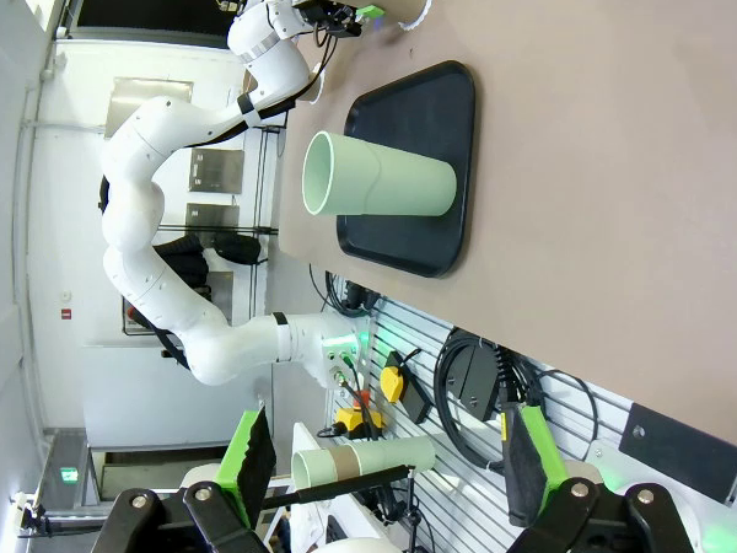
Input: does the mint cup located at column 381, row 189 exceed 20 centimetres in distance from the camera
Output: Yes
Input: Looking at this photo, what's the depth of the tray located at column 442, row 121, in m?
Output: 0.518
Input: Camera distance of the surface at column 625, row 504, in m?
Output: 0.082
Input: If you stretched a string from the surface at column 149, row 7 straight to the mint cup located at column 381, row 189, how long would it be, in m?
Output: 4.466
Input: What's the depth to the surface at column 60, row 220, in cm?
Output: 342.2
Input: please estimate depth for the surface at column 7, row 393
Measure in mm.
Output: 2781
